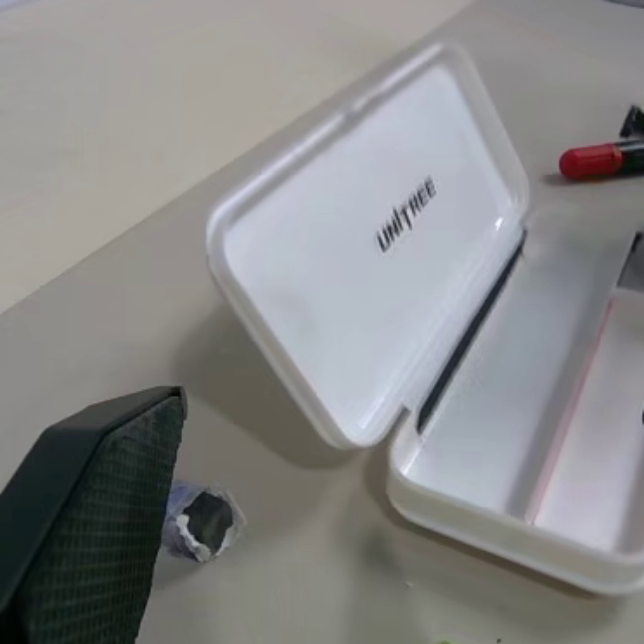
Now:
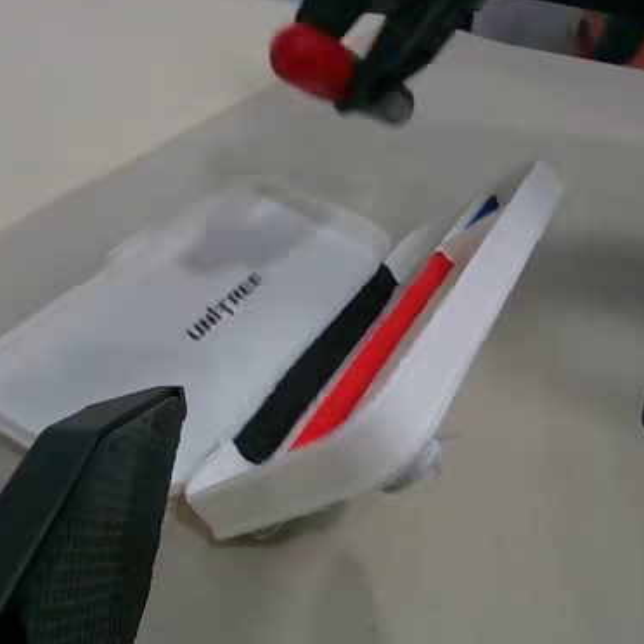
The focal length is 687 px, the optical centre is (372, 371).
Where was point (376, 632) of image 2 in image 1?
[510, 613]
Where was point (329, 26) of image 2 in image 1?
moved
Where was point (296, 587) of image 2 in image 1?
[435, 567]
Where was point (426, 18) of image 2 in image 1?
moved
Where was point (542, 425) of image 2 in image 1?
out of view
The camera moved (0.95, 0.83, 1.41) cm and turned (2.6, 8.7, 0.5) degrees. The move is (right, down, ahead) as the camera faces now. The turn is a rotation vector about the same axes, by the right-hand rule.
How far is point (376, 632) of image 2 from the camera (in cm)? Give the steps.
In image 1: (510, 613)
Lens distortion: small
With the camera's turn undone = (510, 613) rotated by (-2.6, -8.7, -0.5) degrees = (408, 643)
Parallax in x = 408 − 376 = 32 px
Pixels from centre = 408 − 372 = 36 px
Depth = (focal length × move right − pixels from centre × move ahead) ÷ parallax = (687 × 0.95 − 36 × 1.41) ÷ 32 = (652.65 − 50.76) ÷ 32 = 601.89 ÷ 32 = 18.8 cm
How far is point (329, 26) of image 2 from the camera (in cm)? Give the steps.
In image 1: it moved, so can't triangulate
Depth ≈ 22.5 cm
